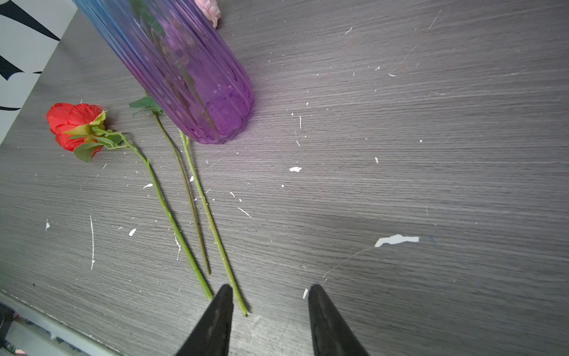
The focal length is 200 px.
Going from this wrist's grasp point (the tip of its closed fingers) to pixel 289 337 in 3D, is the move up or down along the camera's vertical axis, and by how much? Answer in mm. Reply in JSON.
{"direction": "down", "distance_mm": 78}

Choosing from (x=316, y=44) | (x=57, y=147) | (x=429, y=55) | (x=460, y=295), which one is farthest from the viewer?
(x=57, y=147)

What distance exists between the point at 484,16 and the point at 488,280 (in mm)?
247

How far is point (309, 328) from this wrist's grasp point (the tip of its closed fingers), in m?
0.108

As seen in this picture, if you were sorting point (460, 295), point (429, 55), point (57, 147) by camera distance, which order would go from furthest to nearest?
point (57, 147)
point (429, 55)
point (460, 295)

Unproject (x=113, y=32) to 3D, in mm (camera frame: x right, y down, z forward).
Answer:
(-123, -107, 155)

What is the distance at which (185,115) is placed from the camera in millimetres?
213

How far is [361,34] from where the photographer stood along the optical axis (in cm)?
25.2

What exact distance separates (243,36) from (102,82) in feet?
1.077

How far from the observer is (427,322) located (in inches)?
5.87

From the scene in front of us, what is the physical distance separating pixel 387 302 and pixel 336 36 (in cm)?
29.0

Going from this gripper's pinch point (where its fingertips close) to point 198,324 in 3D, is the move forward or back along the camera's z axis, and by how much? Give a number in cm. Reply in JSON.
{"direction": "back", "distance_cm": 2.8}

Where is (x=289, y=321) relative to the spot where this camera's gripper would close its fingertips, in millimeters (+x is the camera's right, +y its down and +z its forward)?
(17, 68, 83)

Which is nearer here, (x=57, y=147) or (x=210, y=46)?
(x=210, y=46)

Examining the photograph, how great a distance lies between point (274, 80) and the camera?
0.273m

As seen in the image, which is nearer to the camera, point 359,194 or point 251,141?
point 359,194

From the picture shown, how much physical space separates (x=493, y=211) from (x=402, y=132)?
9.2 cm

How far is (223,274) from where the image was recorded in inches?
8.25

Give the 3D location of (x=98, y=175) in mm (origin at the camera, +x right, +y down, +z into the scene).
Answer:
(-285, -6, 327)

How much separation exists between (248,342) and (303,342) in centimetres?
5.1

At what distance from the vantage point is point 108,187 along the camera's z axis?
1.018 ft

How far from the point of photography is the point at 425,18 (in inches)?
9.09

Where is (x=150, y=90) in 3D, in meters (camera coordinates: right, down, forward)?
(-0.117, -0.080, 0.192)

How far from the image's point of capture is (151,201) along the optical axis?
0.896 feet

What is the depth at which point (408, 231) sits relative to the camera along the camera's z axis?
0.171 meters

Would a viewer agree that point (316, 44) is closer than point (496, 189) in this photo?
No

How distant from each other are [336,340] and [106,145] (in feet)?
1.322
